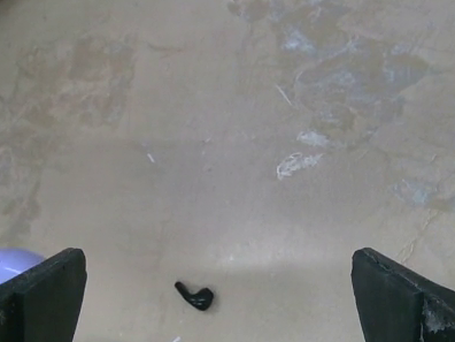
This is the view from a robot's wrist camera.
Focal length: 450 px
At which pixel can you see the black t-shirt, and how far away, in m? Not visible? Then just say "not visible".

not visible

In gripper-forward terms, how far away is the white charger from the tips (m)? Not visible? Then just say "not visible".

not visible

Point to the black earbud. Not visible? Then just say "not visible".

<193, 299>

